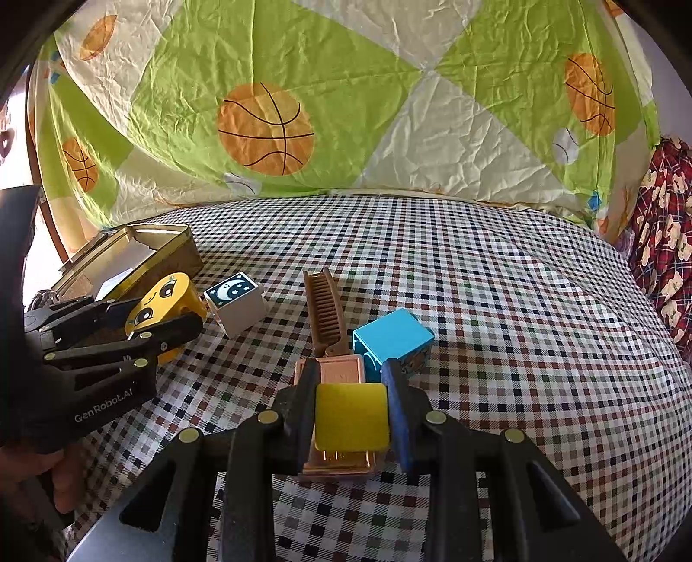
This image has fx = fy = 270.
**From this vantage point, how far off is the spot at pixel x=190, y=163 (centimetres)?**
36.3 cm

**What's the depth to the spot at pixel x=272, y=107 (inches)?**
11.7 in

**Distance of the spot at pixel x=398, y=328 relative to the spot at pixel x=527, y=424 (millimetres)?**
106 mm

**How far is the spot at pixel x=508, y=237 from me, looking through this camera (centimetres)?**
29.2 cm

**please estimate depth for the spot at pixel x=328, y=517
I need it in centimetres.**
9.7 cm

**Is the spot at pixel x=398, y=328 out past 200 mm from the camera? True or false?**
false

